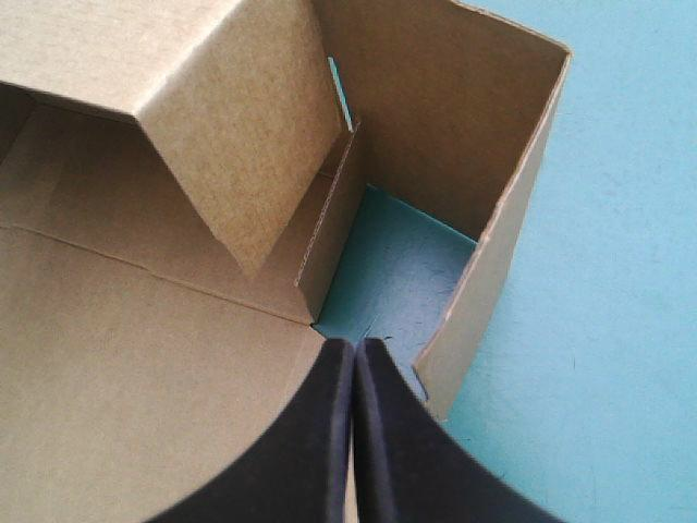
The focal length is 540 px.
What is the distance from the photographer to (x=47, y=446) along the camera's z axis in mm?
334

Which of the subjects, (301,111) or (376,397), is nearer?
(376,397)

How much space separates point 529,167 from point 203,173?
0.111m

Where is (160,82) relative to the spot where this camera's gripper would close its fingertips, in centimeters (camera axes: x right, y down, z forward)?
(-5.5, -7.6, 3.3)

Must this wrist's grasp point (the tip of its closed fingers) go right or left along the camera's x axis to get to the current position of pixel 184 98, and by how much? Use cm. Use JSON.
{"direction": "left", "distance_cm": 5.1}

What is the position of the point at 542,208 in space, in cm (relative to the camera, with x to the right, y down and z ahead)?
(11.8, -1.7, 32.6)

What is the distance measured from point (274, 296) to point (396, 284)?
77 mm

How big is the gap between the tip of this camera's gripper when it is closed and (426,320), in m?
0.200

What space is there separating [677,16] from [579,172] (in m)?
0.128

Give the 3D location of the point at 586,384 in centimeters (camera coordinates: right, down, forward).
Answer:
(12.7, 7.9, 28.9)

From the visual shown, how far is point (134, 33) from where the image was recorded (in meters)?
0.166

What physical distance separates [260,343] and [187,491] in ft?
0.296

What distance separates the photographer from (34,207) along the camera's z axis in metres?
0.398

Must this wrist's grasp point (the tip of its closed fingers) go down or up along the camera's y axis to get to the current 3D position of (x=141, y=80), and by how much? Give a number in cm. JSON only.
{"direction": "up", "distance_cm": 7.7}

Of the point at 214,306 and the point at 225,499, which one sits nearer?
the point at 225,499

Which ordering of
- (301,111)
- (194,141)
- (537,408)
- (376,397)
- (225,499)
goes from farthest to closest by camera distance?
(537,408)
(301,111)
(194,141)
(376,397)
(225,499)

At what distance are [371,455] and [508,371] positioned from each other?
0.788ft

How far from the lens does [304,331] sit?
32.8 centimetres

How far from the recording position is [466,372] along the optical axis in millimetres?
299

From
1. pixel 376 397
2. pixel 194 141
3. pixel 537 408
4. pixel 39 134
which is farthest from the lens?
pixel 39 134

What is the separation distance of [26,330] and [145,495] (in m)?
0.141

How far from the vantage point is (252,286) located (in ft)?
1.130

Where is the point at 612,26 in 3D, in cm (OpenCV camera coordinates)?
(17.5, -13.8, 35.8)

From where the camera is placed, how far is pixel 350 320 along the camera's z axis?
12.79 inches

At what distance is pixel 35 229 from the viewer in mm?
392

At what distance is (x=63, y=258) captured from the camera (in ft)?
1.243

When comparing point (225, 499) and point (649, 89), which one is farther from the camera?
point (649, 89)
